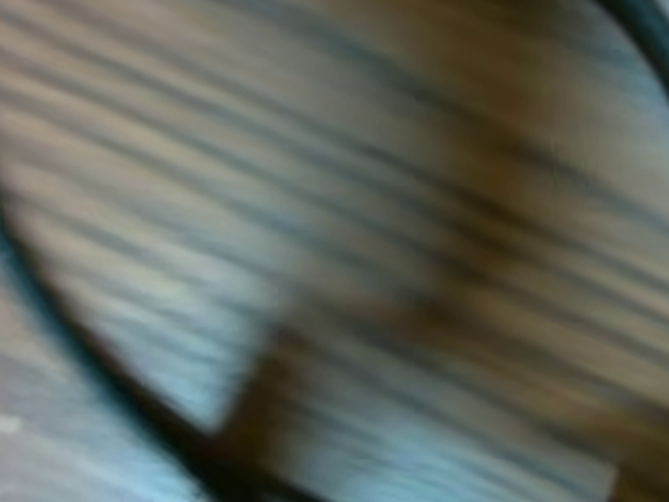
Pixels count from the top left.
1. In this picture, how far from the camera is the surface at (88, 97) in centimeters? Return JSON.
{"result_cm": 8.9}
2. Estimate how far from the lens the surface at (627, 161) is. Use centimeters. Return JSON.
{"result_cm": 7.6}
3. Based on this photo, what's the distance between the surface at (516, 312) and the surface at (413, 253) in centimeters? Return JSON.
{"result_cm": 1.5}
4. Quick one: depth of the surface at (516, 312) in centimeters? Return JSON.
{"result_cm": 8.4}
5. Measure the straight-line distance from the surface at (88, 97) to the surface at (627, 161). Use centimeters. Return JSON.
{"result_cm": 6.4}
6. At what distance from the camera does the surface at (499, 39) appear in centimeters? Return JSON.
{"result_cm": 7.6}
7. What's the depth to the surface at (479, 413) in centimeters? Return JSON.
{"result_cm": 8.9}
